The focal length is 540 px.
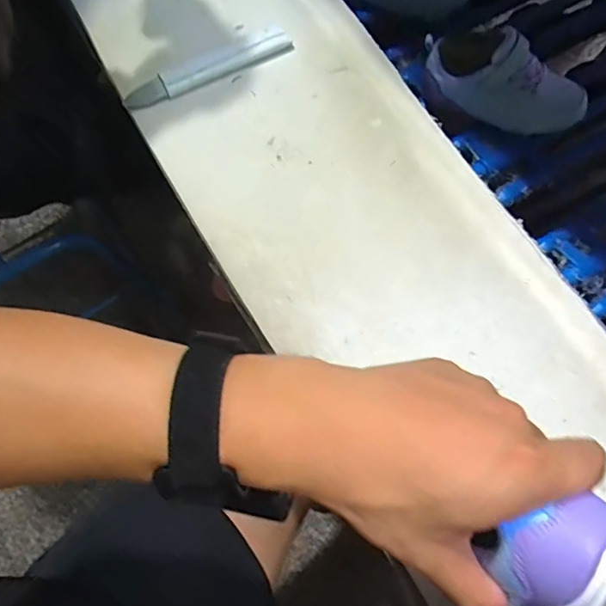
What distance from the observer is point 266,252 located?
0.449m

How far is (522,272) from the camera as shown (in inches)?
17.11

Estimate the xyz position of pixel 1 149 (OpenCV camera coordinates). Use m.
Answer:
(-0.372, -0.189, 0.662)

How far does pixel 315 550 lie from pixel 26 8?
978 millimetres

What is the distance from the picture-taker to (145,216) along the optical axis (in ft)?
3.325

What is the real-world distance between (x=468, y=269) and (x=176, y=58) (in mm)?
330

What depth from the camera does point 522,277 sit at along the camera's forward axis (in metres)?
0.434

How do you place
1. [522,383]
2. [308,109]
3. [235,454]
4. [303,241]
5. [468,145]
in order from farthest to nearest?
[468,145]
[308,109]
[303,241]
[522,383]
[235,454]

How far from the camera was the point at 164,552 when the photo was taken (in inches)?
21.36

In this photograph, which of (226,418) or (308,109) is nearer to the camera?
(226,418)

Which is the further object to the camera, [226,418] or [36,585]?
[36,585]

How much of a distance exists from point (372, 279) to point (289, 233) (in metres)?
0.081

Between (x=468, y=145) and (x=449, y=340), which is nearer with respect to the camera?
(x=449, y=340)

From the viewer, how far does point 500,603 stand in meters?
0.250

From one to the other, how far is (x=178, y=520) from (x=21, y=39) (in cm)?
63.0

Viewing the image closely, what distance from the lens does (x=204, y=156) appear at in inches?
18.79

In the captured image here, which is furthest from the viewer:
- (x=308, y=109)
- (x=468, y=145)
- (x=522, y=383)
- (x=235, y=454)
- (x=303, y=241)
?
(x=468, y=145)

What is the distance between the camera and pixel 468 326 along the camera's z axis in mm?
423

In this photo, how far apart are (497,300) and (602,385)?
0.098 metres

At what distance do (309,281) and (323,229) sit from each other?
0.161ft

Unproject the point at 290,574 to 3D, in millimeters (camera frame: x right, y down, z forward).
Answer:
(-23, 510, 1006)

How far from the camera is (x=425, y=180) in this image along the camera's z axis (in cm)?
47.6

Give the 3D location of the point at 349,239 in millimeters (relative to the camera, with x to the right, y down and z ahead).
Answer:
(39, -54, 455)
